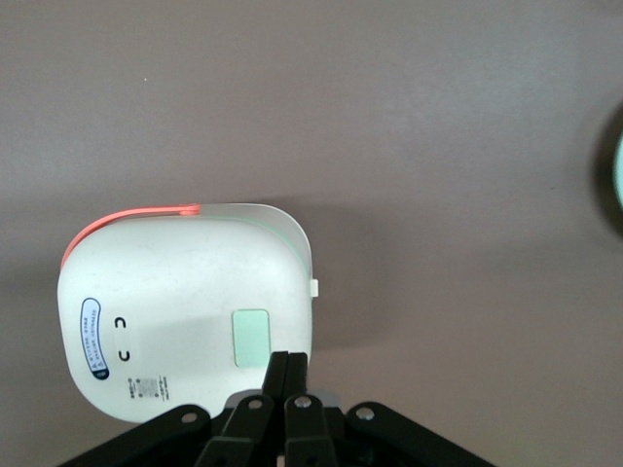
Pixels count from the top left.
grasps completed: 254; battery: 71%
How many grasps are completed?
254 grasps have been completed.
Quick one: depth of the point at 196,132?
42 centimeters.
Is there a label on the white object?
Yes, a blue and white one.
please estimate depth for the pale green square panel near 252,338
28 centimeters.
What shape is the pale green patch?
Rectangular
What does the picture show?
A black gripper reaches toward a rounded white object with a coral strip and a pale green patch, lying on a plain grey-brown surface.
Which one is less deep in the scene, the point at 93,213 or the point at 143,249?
The point at 143,249.
